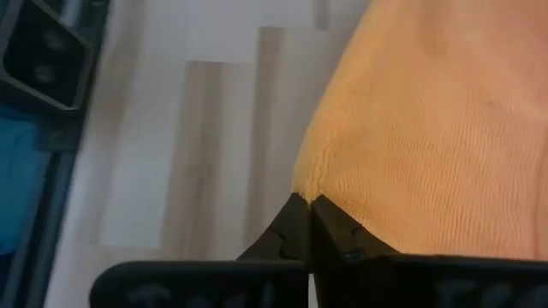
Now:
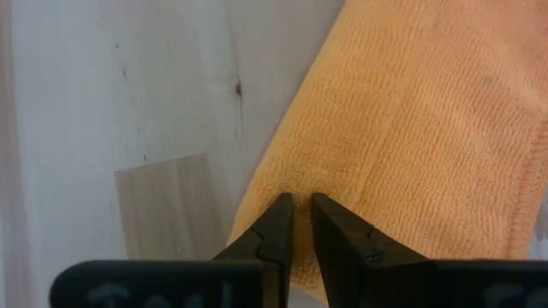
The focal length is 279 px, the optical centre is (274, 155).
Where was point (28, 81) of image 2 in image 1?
[279, 112]
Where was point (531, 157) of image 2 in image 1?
out of view
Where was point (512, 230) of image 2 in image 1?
out of view
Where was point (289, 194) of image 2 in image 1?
on the gripper
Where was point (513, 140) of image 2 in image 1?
out of view
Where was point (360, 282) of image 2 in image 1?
on the gripper
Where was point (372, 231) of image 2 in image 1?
on the gripper
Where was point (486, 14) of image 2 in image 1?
out of view
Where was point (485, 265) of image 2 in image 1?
on the gripper
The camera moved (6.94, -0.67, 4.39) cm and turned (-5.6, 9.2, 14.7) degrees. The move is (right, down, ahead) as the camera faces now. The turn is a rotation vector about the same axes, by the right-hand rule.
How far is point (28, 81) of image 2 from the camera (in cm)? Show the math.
Same point in image 1: (279, 112)
Lens distortion: small
With the camera's turn undone = (279, 112) rotated by (5.6, -9.2, -14.7) degrees = (219, 89)
Disparity in x = 219 − 28 = 191 px
Pixels from centre = 219 − 274 = -55 px
Depth = (focal length × move right − pixels from centre × move ahead) / disparity = (279 × 6.94 − (-55) × 4.39) / 191 = (1936.26 − (-241.45)) / 191 = 2177.71 / 191 = 11.4 cm
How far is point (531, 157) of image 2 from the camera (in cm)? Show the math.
Same point in image 1: out of view, so can't triangulate
Depth by eye ≈ 12.4 cm
